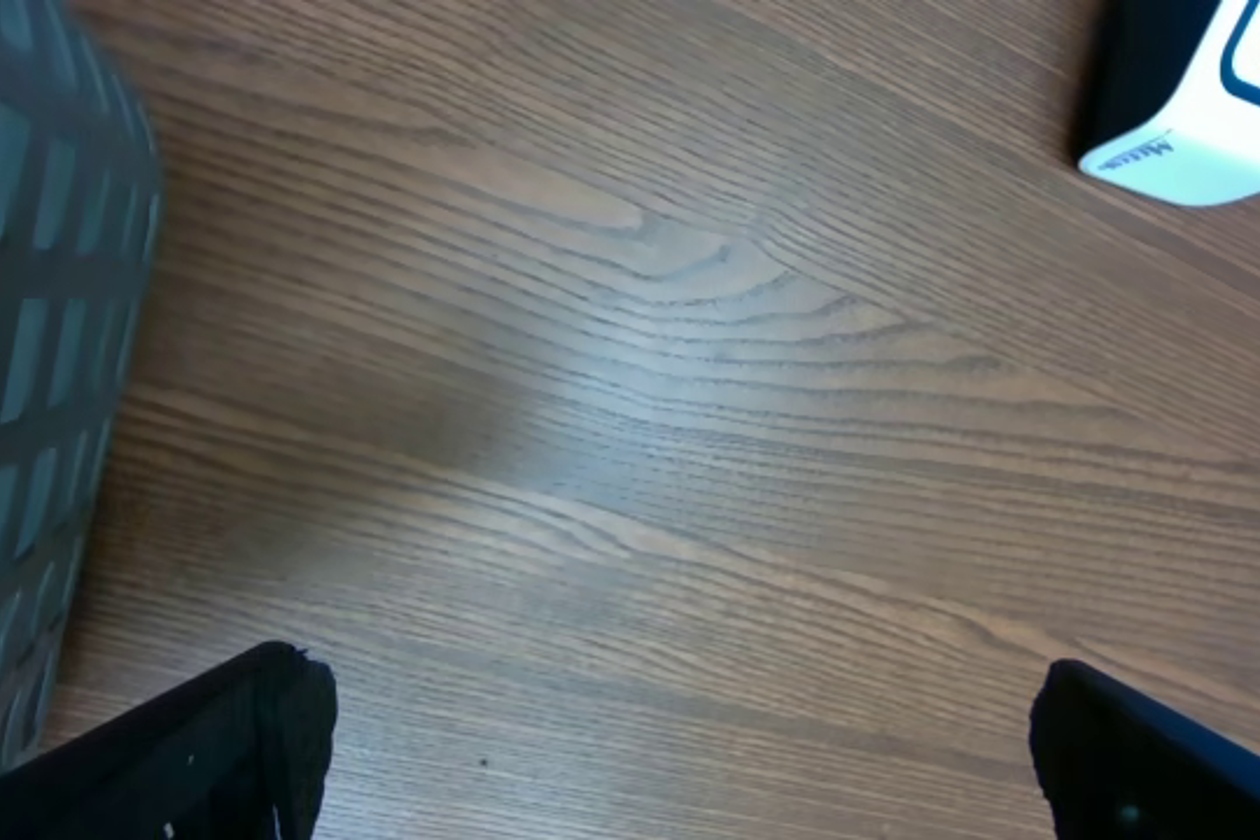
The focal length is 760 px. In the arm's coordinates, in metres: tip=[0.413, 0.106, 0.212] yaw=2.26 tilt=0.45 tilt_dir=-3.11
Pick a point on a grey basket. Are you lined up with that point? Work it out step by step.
Grey basket: at (43, 159)
Going straight down, the gripper lands at: (516, 449)
Error right in the image ≈ -0.103 m
Error up in the image ≈ 0.078 m
Image right, in the arm's axes = (cos(yaw), sin(yaw)) = (cos(2.26), sin(2.26)) = (-0.636, 0.772)
Image up, in the arm's axes = (-sin(yaw), cos(yaw)) = (-0.772, -0.636)
Move = error right · image right + error up · image up = -0.103 · (-0.636, 0.772) + 0.078 · (-0.772, -0.636) = (0.005, -0.129) m
Target = tip + move = (0.413, 0.106) + (0.005, -0.129) = (0.418, -0.023) m
Length of the move = √(0.005² + (-0.129)²) = 0.129 m
Lined up (within 0.02 m)? 0.129 ≥ 0.02, so no
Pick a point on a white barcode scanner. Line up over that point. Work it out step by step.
White barcode scanner: at (1228, 78)
Going straight down, the gripper lands at: (516, 449)
Error right in the image ≈ 0.272 m
Error up in the image ≈ 0.151 m
Image right, in the arm's axes = (cos(yaw), sin(yaw)) = (cos(2.26), sin(2.26)) = (-0.636, 0.772)
Image up, in the arm's axes = (-sin(yaw), cos(yaw)) = (-0.772, -0.636)
Move = error right · image right + error up · image up = 0.272 · (-0.636, 0.772) + 0.151 · (-0.772, -0.636) = (-0.290, 0.114) m
Target = tip + move = (0.413, 0.106) + (-0.290, 0.114) = (0.123, 0.220) m
Length of the move = √((-0.290)² + 0.114²) = 0.312 m
Lined up before moving (within 0.02 m)? 0.312 ≥ 0.02, so no
